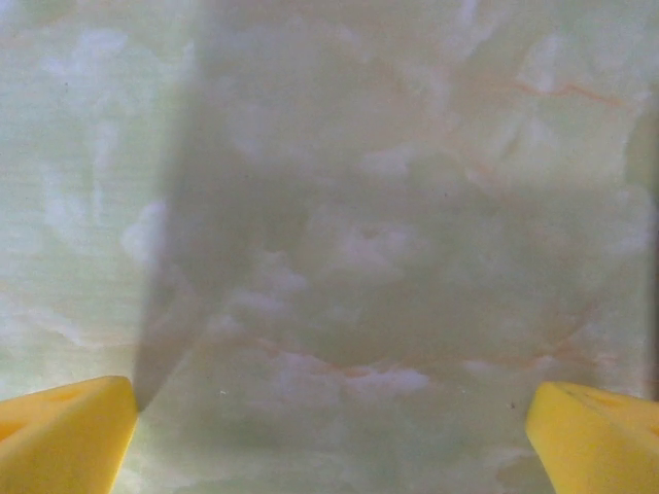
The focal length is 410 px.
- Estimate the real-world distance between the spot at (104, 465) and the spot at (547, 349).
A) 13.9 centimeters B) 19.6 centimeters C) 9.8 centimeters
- C
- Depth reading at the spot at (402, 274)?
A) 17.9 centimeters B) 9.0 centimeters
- B
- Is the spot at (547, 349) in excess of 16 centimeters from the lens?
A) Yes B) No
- B
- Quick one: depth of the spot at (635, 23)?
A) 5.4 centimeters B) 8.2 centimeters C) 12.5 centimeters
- B
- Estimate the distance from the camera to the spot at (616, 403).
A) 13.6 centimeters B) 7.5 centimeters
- B
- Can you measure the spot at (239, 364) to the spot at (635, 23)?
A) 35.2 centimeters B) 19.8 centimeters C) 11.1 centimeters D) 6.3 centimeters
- C
